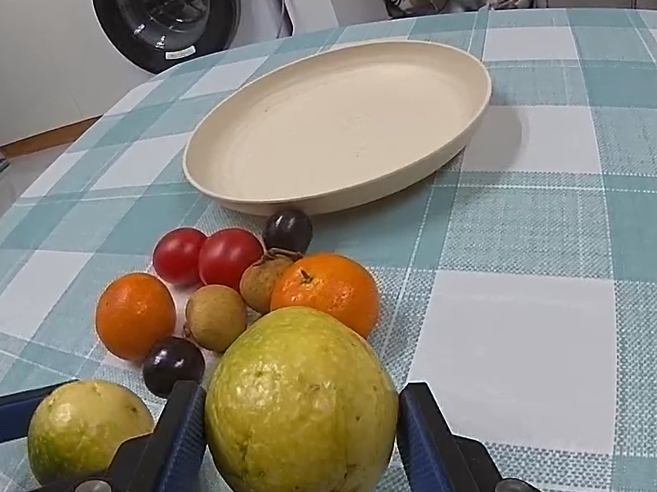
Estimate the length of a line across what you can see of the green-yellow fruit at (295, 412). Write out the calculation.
Actual size ~ 4.4 cm
Edges: (219, 361), (382, 472)
Apparent size = sqrt((382 - 219)**2 + (472 - 361)**2) = 197 px
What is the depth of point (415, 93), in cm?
31.5
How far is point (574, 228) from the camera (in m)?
0.198
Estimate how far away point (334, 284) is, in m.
0.178
